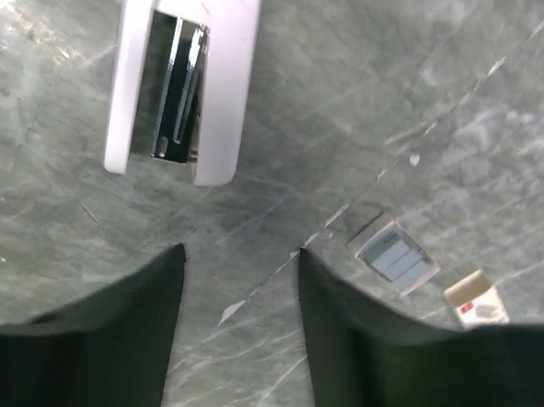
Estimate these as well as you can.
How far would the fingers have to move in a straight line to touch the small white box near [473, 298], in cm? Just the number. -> 18.9
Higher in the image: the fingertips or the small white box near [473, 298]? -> the fingertips
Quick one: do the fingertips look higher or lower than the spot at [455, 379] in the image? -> higher
